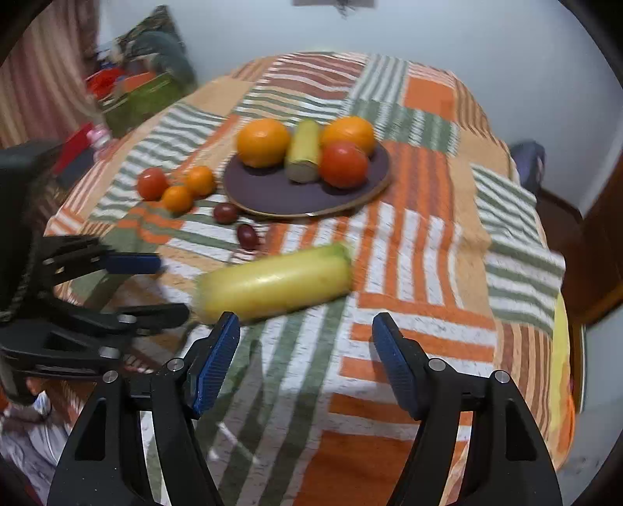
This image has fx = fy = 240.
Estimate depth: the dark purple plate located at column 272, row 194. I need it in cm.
24.3 cm.
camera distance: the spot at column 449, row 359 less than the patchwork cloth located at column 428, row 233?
Yep.
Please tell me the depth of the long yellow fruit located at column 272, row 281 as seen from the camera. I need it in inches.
5.8 in.
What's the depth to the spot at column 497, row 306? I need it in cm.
15.2 cm.
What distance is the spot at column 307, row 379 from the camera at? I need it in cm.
13.1 cm.
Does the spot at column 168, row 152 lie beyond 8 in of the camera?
Yep.
